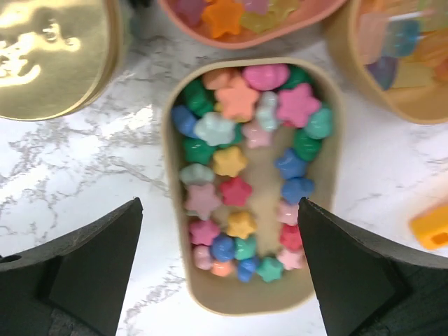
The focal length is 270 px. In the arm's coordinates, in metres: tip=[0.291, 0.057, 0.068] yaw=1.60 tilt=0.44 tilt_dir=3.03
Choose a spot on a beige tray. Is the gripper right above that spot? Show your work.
Beige tray: at (222, 295)
Where the gripper would land: (215, 173)
Error right in the picture ≈ 0.005 m
Error up in the picture ≈ -0.108 m
Picture right, in the arm's axes = (cos(yaw), sin(yaw)) = (cos(1.60), sin(1.60)) = (-0.029, 1.000)
Picture up, in the arm's axes = (-sin(yaw), cos(yaw)) = (-1.000, -0.029)
Move = error right × picture right + error up × picture up = 0.005 × (-0.029, 1.000) + (-0.108) × (-1.000, -0.029) = (0.108, 0.008) m
Target = tip + move = (0.291, 0.057) + (0.108, 0.008) = (0.399, 0.065) m
Length of the move = √(0.108² + 0.008²) = 0.108 m
Lined up (within 0.02 m)? 0.108 ≥ 0.02, so no
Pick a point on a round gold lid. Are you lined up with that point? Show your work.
Round gold lid: at (54, 40)
Where the gripper would land: (215, 173)
Error right in the picture ≈ -0.065 m
Error up in the picture ≈ 0.083 m
Picture right, in the arm's axes = (cos(yaw), sin(yaw)) = (cos(1.60), sin(1.60)) = (-0.029, 1.000)
Picture up, in the arm's axes = (-sin(yaw), cos(yaw)) = (-1.000, -0.029)
Move = error right × picture right + error up × picture up = -0.065 × (-0.029, 1.000) + 0.083 × (-1.000, -0.029) = (-0.081, -0.067) m
Target = tip + move = (0.291, 0.057) + (-0.081, -0.067) = (0.210, -0.010) m
Length of the move = √((-0.081)² + (-0.067)²) = 0.105 m
Lined up (within 0.02 m)? 0.105 ≥ 0.02, so no
